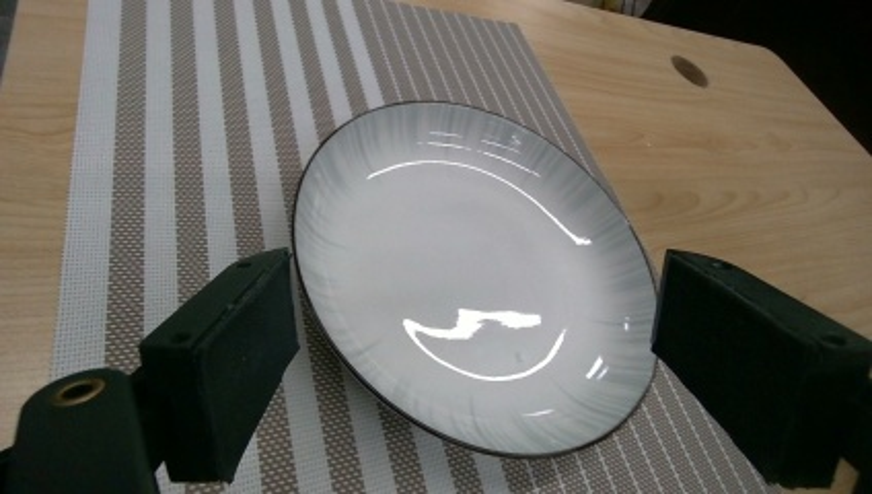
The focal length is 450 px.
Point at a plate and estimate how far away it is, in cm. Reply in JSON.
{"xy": [476, 276], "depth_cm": 22.4}
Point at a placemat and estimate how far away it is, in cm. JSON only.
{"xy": [225, 81], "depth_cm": 23.3}
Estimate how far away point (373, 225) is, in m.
0.22
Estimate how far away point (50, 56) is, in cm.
20.3
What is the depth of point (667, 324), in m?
0.09
